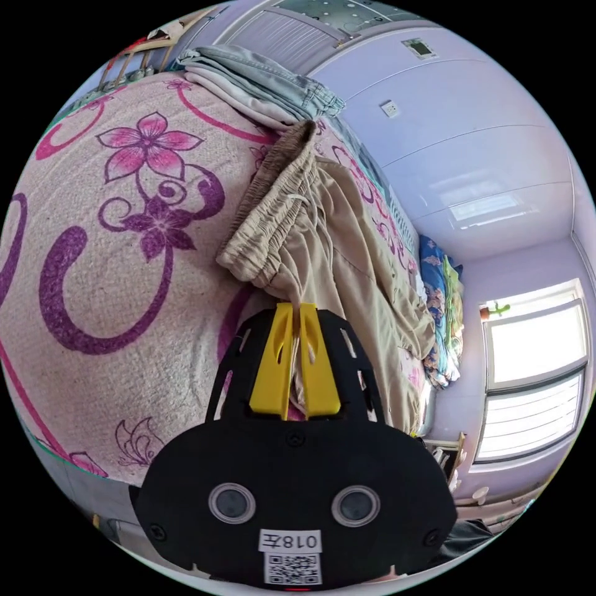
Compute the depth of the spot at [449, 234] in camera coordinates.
The spot at [449, 234] has a depth from the camera of 63.2 in.
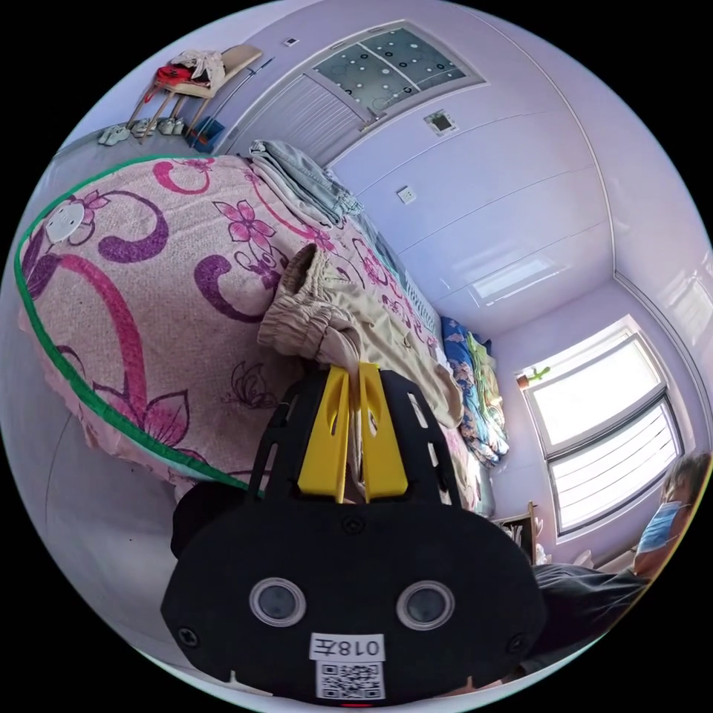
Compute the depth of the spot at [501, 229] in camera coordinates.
The spot at [501, 229] has a depth from the camera of 62.7 in.
